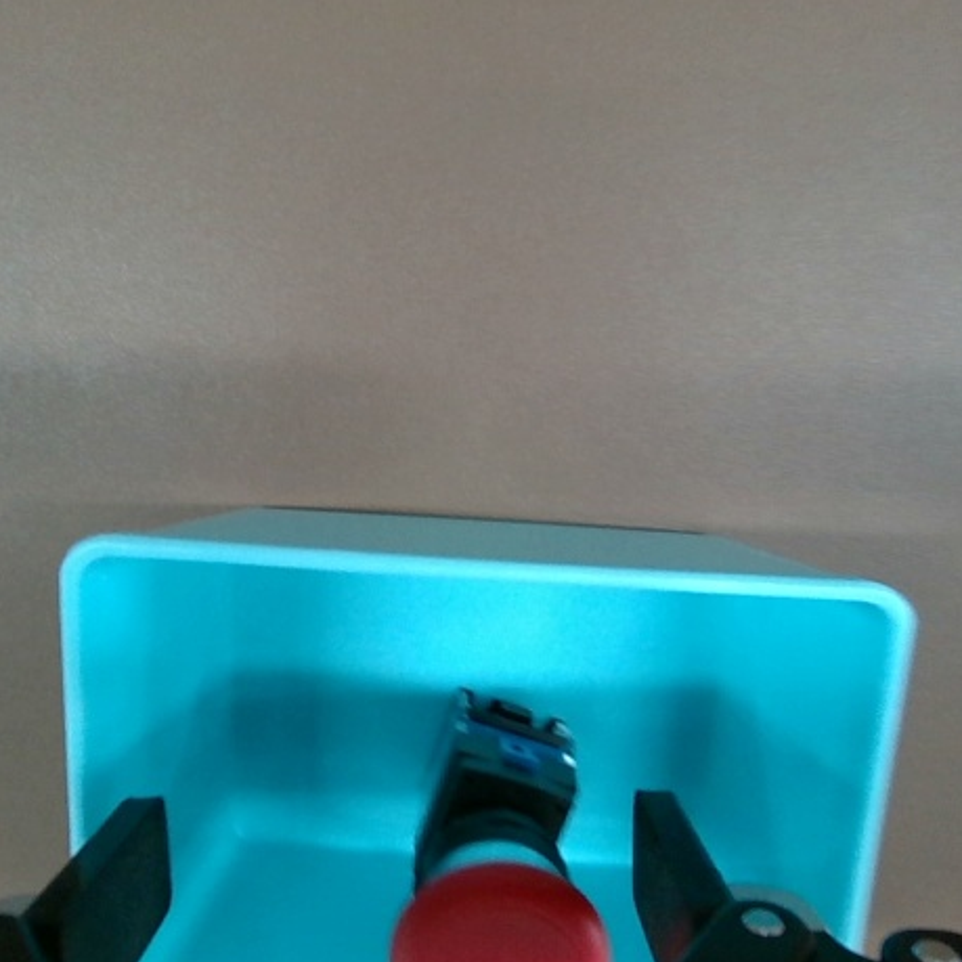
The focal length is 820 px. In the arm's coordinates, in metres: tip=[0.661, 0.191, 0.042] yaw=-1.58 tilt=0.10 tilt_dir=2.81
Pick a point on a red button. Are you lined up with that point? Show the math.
Red button: pixel (497, 929)
Spot straight below the gripper: (421, 709)
Offset right in the picture ≈ 0.018 m
Offset up in the picture ≈ -0.003 m
Picture right, in the arm's axes = (cos(yaw), sin(yaw)) = (cos(-1.58), sin(-1.58)) = (-0.009, -1.000)
Picture up, in the arm's axes = (-sin(yaw), cos(yaw)) = (1.000, -0.009)
Move = offset right × picture right + offset up × picture up = 0.018 × (-0.009, -1.000) + (-0.003) × (1.000, -0.009) = (-0.003, -0.018) m
Goal = tip + move = (0.661, 0.191) + (-0.003, -0.018) = (0.658, 0.173) m
Distance to move = √((-0.003)² + (-0.018)²) = 0.018 m
Lined up (within 0.02 m)? 0.018 < 0.02, so yes
